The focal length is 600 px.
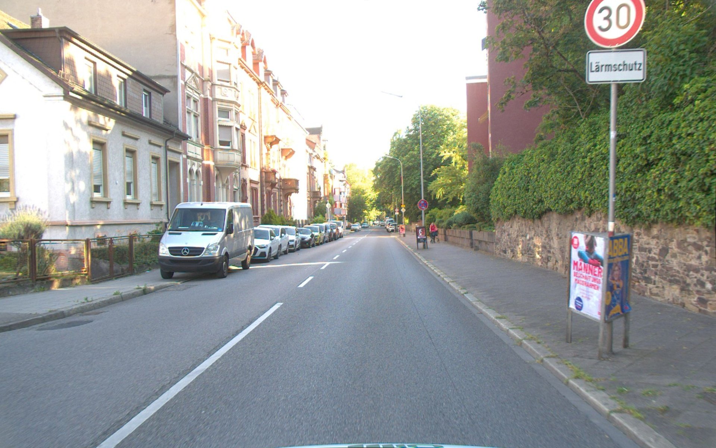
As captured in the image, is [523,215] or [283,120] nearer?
[523,215]

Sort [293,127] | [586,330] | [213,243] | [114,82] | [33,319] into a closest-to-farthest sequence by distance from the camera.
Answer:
[586,330], [33,319], [213,243], [114,82], [293,127]

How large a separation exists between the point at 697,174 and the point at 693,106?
89 centimetres

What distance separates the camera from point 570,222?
1506cm

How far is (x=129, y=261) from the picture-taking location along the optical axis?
2025 centimetres

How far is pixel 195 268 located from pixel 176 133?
13271 mm

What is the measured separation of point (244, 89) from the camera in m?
47.0

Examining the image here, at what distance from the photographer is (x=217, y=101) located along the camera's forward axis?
37.0 metres

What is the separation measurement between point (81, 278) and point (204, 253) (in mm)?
3359

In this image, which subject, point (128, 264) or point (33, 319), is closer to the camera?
point (33, 319)

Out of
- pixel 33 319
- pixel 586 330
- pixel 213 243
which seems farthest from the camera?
pixel 213 243

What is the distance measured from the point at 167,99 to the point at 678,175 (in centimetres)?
2755

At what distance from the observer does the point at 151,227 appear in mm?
26989

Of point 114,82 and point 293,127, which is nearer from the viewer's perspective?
point 114,82

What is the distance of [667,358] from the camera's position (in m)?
6.21

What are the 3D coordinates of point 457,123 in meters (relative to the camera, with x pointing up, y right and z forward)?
(11.84, 11.91, 76.94)

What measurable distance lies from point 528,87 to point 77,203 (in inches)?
607

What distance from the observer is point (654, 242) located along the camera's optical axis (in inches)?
411

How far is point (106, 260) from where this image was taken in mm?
19981

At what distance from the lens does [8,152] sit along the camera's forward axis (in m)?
20.1

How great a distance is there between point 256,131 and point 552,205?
3785 centimetres

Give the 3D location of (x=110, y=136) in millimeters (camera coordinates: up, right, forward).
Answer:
(3068, -9773, 23182)

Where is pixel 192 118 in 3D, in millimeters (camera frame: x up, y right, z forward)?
(5458, -9604, 33785)
